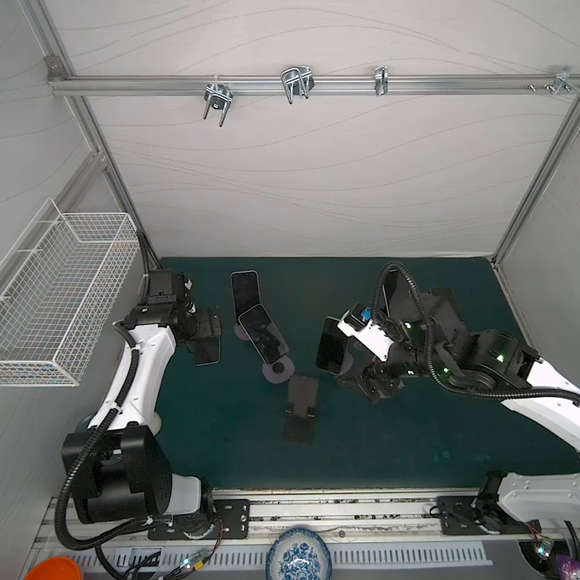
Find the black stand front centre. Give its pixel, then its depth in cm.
(301, 431), 87.1 cm
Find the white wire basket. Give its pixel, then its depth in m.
(37, 319), 0.692 m
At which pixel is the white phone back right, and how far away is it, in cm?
(401, 308), 51.3 cm
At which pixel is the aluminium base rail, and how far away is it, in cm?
(510, 514), 62.9 cm
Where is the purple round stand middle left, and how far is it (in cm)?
(282, 371), 97.5 cm
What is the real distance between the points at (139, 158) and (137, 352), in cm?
67.8
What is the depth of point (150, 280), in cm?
65.3
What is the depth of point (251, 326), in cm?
89.7
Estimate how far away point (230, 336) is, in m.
1.043
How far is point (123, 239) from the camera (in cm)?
74.6
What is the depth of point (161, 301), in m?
0.645
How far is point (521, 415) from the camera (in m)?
0.463
